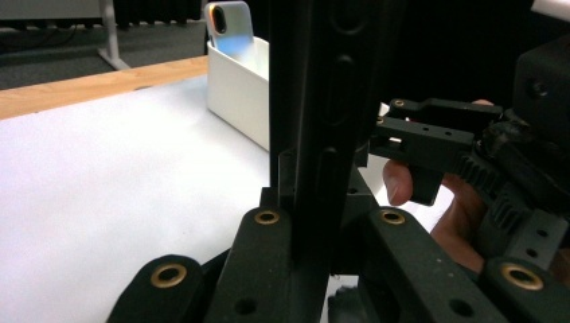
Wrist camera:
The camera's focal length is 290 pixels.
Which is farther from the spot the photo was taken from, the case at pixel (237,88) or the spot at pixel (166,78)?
The spot at pixel (166,78).
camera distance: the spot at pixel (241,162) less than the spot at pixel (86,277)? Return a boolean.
False
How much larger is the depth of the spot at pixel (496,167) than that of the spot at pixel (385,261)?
Around 2.6 in.
